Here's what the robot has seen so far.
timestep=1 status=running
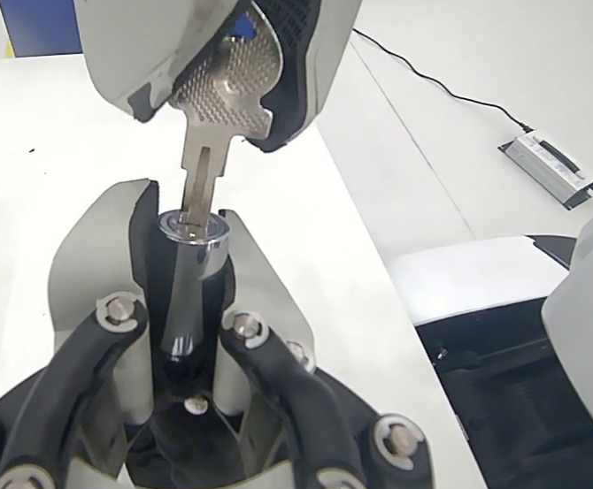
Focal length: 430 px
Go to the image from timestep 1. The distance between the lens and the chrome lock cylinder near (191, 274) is 9.4 centimetres.
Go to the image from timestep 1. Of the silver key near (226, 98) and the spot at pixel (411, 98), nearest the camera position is the silver key near (226, 98).
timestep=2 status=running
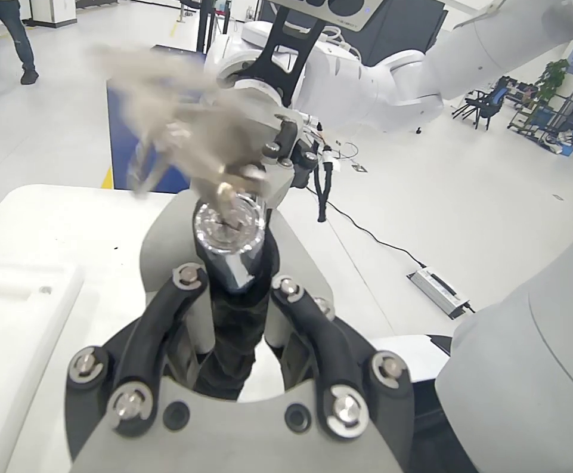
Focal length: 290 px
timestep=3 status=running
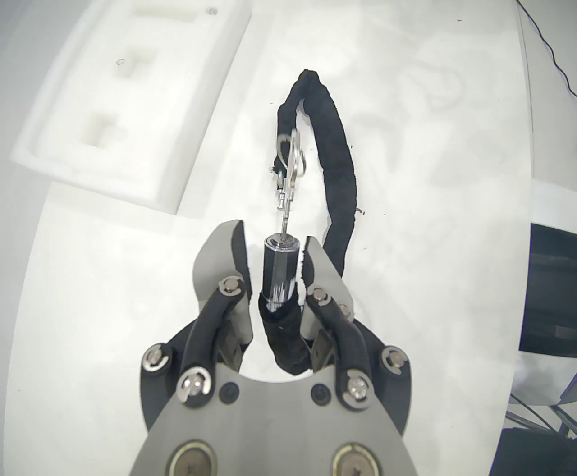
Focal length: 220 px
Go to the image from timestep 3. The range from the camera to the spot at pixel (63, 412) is 22.5 centimetres.
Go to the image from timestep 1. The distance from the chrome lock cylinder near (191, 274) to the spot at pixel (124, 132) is 45.0 centimetres.
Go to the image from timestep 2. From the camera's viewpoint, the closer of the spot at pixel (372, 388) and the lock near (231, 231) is the spot at pixel (372, 388).
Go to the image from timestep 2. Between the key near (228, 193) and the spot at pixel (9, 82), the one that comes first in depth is the key near (228, 193).
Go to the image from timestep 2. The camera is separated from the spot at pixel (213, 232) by 9.4 centimetres.
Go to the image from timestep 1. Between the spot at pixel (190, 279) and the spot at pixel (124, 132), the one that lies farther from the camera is the spot at pixel (124, 132).
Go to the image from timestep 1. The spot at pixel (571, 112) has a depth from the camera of 187.6 centimetres.
